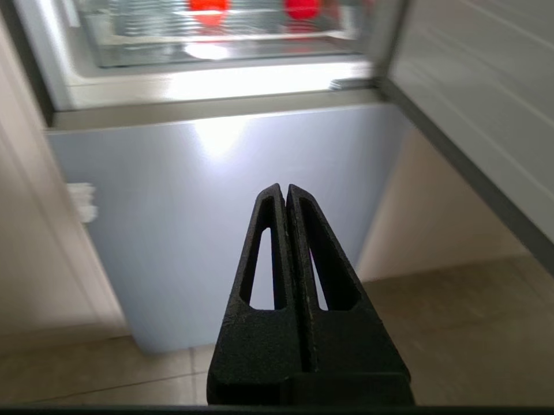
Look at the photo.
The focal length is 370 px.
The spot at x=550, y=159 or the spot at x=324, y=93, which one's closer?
spot at x=550, y=159
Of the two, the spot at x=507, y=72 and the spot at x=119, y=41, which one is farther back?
spot at x=119, y=41
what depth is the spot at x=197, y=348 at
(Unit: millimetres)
1124
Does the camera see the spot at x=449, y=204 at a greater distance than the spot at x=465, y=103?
Yes
